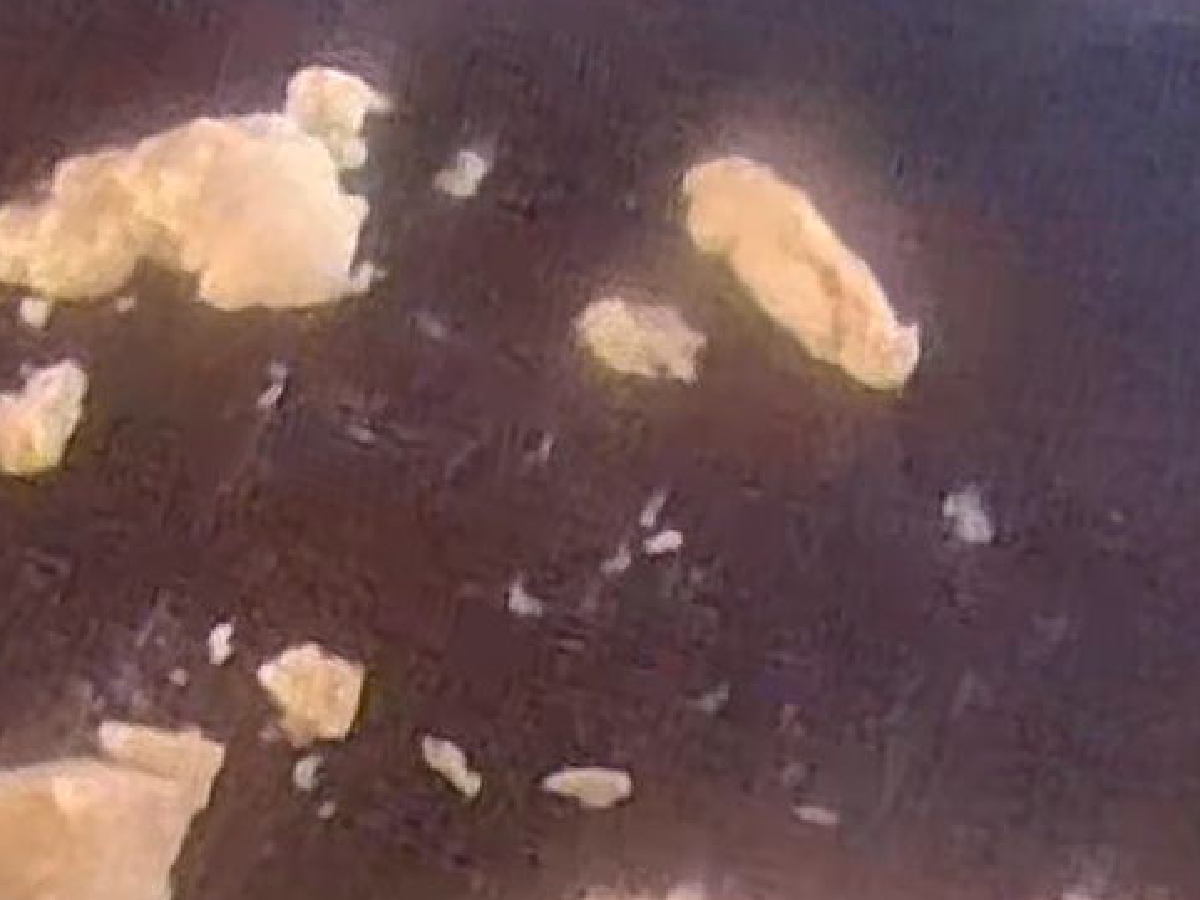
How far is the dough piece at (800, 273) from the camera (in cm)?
55.9
